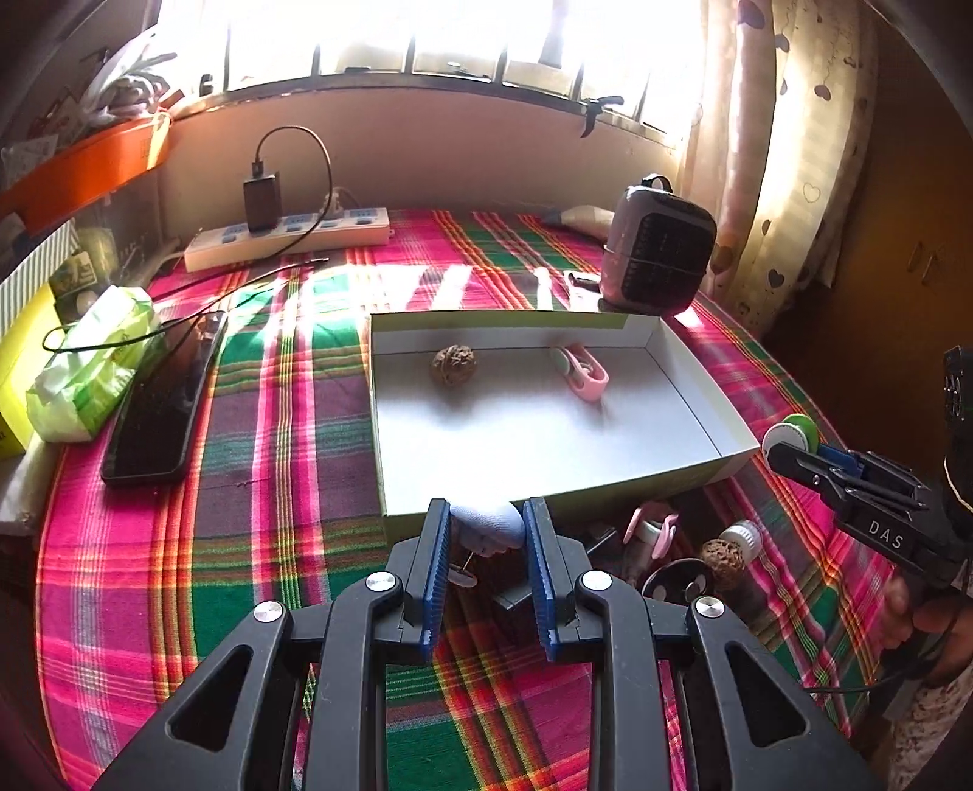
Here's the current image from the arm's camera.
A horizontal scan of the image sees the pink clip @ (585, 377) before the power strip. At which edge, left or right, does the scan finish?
left
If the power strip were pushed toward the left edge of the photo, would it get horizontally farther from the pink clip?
yes
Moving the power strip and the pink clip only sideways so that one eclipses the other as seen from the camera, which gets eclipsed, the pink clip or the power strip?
the power strip
